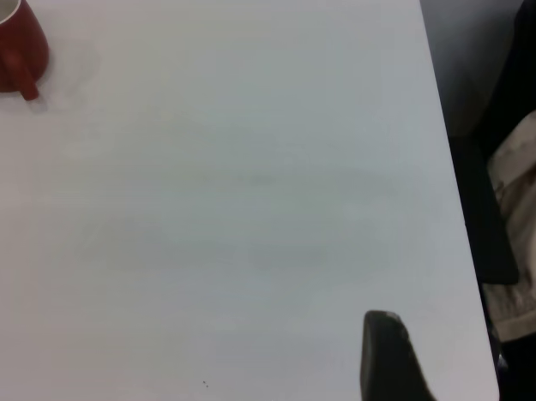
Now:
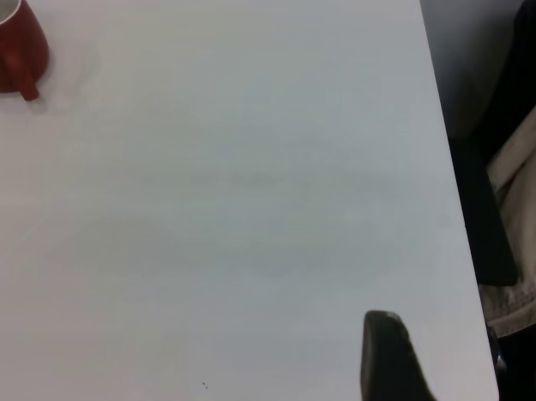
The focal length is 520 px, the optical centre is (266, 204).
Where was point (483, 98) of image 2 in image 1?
[484, 97]
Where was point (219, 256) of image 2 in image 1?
[218, 255]
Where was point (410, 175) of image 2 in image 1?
[409, 173]
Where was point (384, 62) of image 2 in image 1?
[384, 60]
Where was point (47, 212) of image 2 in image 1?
[47, 211]
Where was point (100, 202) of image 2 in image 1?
[100, 201]
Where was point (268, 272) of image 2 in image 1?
[268, 270]
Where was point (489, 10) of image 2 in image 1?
[489, 9]
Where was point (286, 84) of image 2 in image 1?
[285, 83]
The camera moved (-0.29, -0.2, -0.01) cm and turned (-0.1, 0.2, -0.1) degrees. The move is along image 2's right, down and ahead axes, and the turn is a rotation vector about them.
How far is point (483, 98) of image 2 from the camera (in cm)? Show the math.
Match in image 1: (484, 97)
Lens distortion: small
With the camera's turn undone = (484, 97) rotated by (0.1, -0.2, 0.1) degrees = (482, 97)
Parallax in x = 482 - 483 = -1 px, too small to triangulate
Estimated depth: about 108.3 cm
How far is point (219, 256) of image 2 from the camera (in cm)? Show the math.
Match in image 1: (218, 255)
Lens distortion: small
With the camera's turn undone = (218, 255) rotated by (0.1, -0.2, 0.1) degrees = (216, 254)
Parallax in x = 216 - 219 = -3 px, too small to triangulate
Estimated depth: about 49.9 cm
